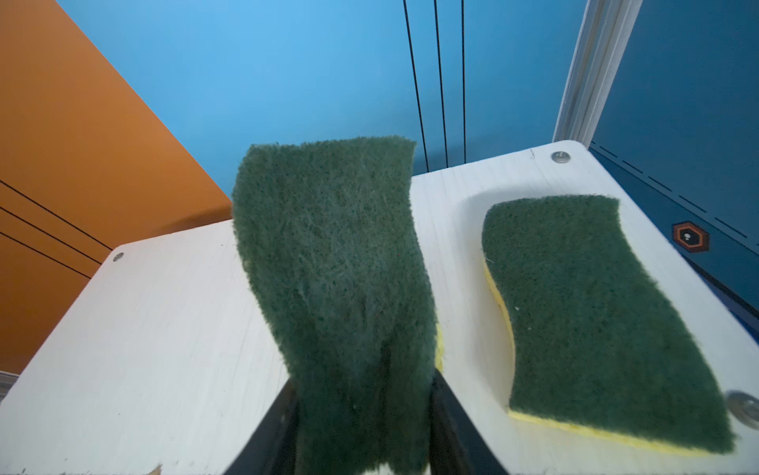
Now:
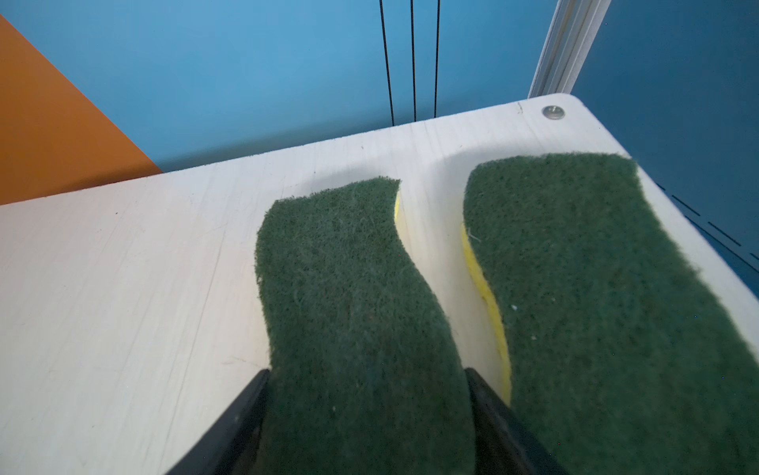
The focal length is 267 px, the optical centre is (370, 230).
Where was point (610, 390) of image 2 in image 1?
[581, 362]
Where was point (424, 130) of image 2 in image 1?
[452, 175]
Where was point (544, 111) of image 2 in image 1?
[553, 156]
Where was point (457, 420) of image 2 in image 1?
moved
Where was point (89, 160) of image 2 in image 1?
[190, 203]
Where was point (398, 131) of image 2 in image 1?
[431, 176]
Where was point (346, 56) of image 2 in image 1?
[385, 111]
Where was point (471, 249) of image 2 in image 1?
[487, 269]
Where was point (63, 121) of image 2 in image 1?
[177, 176]
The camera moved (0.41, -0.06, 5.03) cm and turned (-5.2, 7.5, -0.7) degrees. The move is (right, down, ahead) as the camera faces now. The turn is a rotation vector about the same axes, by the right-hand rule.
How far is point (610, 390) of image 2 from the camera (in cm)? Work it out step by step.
Match in image 1: (581, 362)
Lens distortion: small, but non-square pixels can throw off triangulation
Depth by eye ≈ 7.4 cm
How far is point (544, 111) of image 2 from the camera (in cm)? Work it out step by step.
Match in image 1: (553, 156)
Lens distortion: small
Without the rotation = (553, 156) rotated by (5.2, -7.5, 0.7) degrees = (511, 138)
Shift in x = 511 - 544 = -33 px
Pixels from centre = 511 - 370 = 141 px
Depth = (focal length * move right - pixels from centre * move ahead) / shift = (267 * 0.41 - 141 * 5.03) / (-33) = (109.47 - 709.23) / (-33) = -599.76 / (-33) = 18.2 cm
